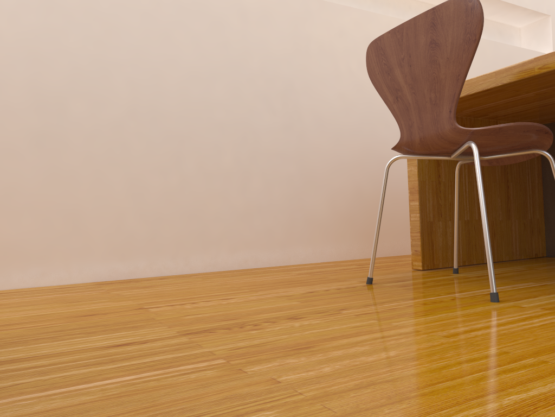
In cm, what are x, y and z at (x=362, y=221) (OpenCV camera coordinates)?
(40, 6, 229)

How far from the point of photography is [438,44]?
1.15 metres

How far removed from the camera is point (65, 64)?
167 centimetres

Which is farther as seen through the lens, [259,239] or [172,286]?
[259,239]

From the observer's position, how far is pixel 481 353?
2.13 ft

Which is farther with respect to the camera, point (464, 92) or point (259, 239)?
point (259, 239)

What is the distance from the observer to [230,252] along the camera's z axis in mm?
1949

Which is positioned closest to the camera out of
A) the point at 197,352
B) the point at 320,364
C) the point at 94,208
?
the point at 320,364

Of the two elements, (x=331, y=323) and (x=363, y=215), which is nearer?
(x=331, y=323)

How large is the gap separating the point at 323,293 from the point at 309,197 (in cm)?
95

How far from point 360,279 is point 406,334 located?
0.72 meters

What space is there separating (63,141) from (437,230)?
1.35 m

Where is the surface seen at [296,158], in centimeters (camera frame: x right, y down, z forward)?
(8, -22, 212)

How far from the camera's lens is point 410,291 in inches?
47.6

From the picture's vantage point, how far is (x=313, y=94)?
2182 mm

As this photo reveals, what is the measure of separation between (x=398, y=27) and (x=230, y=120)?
0.89 m

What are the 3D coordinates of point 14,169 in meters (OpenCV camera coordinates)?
(-0.87, -0.13, 1.58)

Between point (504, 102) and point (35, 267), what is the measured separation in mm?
1659

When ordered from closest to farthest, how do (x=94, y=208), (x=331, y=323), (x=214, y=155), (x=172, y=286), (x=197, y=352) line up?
(x=197, y=352), (x=331, y=323), (x=172, y=286), (x=94, y=208), (x=214, y=155)

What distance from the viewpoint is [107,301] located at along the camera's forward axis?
1.24 m

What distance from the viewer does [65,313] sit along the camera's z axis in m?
1.07

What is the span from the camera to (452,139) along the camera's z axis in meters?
1.18

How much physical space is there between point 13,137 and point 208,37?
2.72 feet
